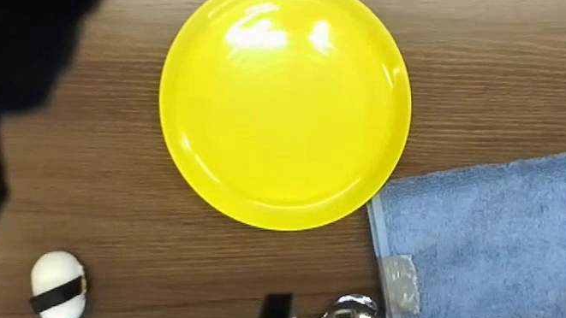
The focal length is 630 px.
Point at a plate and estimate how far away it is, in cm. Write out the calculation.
Pixel: (284, 77)
Edges: (159, 103), (410, 103)
Span in the image = 410 - 159 = 251 px
Actual span: about 18.9 cm
Depth = focal length * actual span / span in the image = 630 * 18.9 / 251 = 47.4 cm
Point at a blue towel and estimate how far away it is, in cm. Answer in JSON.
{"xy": [482, 226], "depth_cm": 50.8}
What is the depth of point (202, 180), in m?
0.49
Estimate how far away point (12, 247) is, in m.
0.51
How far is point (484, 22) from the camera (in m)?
0.49
